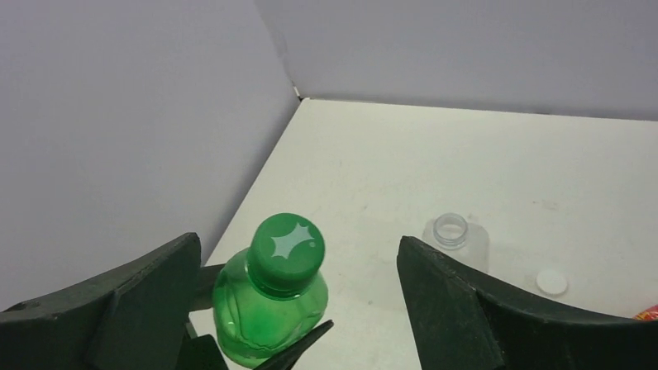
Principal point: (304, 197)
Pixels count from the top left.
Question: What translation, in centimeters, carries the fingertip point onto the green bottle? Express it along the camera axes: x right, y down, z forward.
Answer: [-1.2, 2.4, 0.9]

